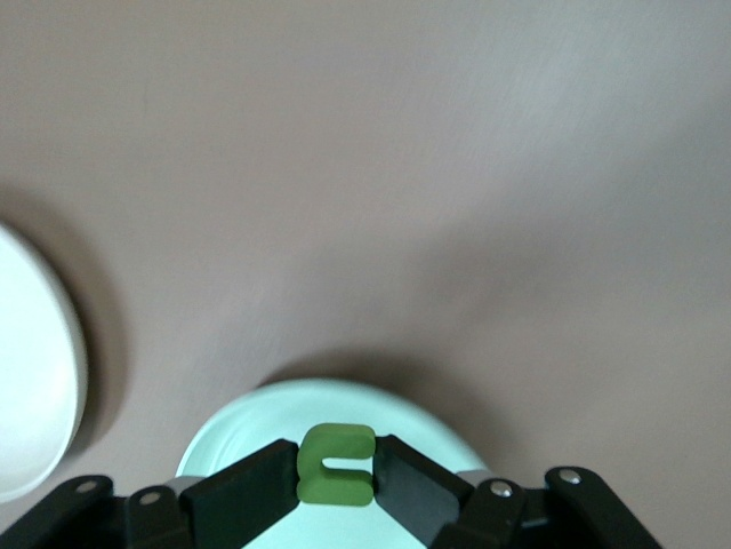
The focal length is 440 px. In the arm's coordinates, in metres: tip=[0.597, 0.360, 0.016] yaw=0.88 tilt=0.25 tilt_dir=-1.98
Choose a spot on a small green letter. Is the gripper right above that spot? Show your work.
Small green letter: pixel (323, 485)
Going straight down, the gripper lands at: (339, 437)
Gap right in the image ~ 0.003 m
Gap up in the image ~ -0.002 m
Image right, in the arm's axes = (cos(yaw), sin(yaw)) = (cos(0.88), sin(0.88)) = (0.637, 0.771)
Image up, in the arm's axes = (-sin(yaw), cos(yaw)) = (-0.771, 0.637)
Move = gap right * image right + gap up * image up = 0.003 * (0.637, 0.771) + (-0.002) * (-0.771, 0.637) = (0.003, 0.001) m
Target = tip + move = (0.597, 0.360) + (0.003, 0.001) = (0.600, 0.361) m
Length of the move = sqrt(0.003**2 + 0.001**2) = 0.003 m
Lined up (within 0.02 m)? 0.003 < 0.02, so yes
